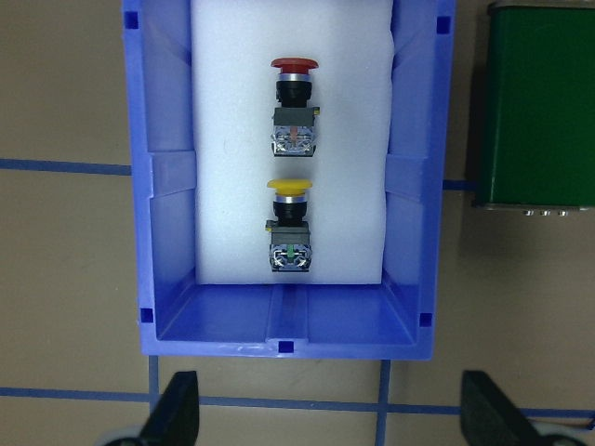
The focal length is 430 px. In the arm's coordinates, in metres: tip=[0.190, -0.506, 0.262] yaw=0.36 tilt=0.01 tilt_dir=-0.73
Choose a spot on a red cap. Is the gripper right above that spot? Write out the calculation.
Red cap: at (298, 65)
Where the gripper would land: (313, 254)
Error right in the image ≈ -0.010 m
Error up in the image ≈ 0.159 m
Image right, in the arm's axes = (cos(yaw), sin(yaw)) = (cos(0.36), sin(0.36)) = (0.936, 0.352)
Image up, in the arm's axes = (-sin(yaw), cos(yaw)) = (-0.352, 0.936)
Move = error right × image right + error up × image up = -0.010 × (0.936, 0.352) + 0.159 × (-0.352, 0.936) = (-0.065, 0.145) m
New position = tip + move = (0.190, -0.506) + (-0.065, 0.145) = (0.125, -0.361) m
Distance to move = √((-0.065)² + 0.145²) = 0.159 m
Lined up (within 0.02 m)? 0.159 ≥ 0.02, so no
